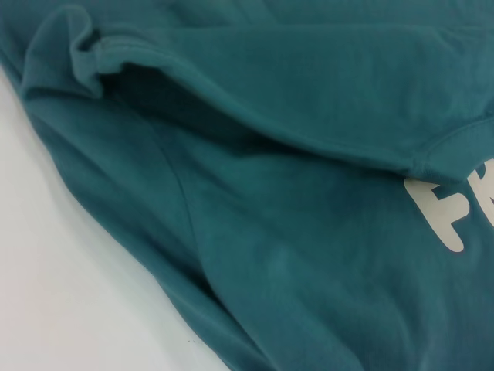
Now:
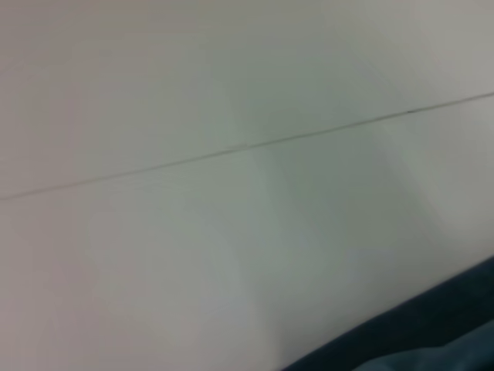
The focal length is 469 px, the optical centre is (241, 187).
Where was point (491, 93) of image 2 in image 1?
out of view
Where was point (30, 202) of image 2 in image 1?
out of view
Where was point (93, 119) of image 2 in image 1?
out of view
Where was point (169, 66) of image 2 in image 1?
out of view
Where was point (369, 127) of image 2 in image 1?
out of view
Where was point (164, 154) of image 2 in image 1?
out of view
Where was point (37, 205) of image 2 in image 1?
out of view
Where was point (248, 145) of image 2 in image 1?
out of view
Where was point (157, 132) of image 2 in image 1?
out of view
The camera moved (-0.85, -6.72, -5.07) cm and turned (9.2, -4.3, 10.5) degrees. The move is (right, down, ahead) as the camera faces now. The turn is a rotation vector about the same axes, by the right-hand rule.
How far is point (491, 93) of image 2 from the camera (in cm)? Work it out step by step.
Same point in image 1: out of view, so can't triangulate
Depth: about 44.5 cm
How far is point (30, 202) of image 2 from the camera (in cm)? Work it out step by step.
Same point in image 1: out of view, so can't triangulate
Depth: about 31.2 cm
